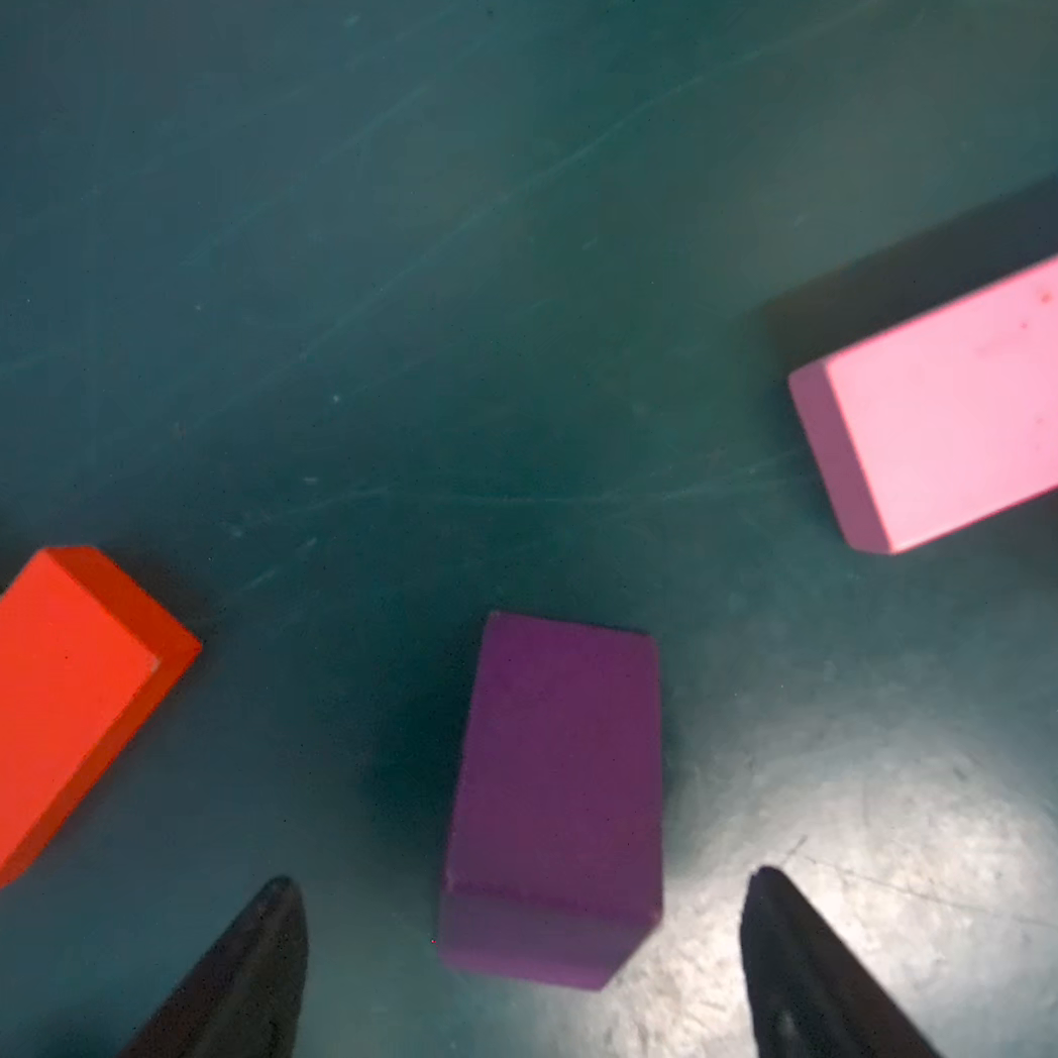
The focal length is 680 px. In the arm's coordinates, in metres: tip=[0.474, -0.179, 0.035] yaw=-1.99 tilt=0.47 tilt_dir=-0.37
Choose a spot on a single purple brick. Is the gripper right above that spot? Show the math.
Single purple brick: pixel (556, 791)
Spot straight below the gripper: (519, 890)
Offset right in the picture ~ 0.005 m
Offset up in the picture ~ 0.013 m
Picture right, in the arm's axes = (cos(yaw), sin(yaw)) = (cos(-1.99), sin(-1.99)) = (-0.407, -0.913)
Picture up, in the arm's axes = (-sin(yaw), cos(yaw)) = (0.913, -0.407)
Move = offset right * picture right + offset up * picture up = 0.005 * (-0.407, -0.913) + 0.013 * (0.913, -0.407) = (0.010, -0.010) m
New position = tip + move = (0.474, -0.179) + (0.010, -0.010) = (0.484, -0.189) m
Distance to move = sqrt(0.010**2 + (-0.010)**2) = 0.014 m
Lined up (within 0.02 m)? 0.014 < 0.02, so yes
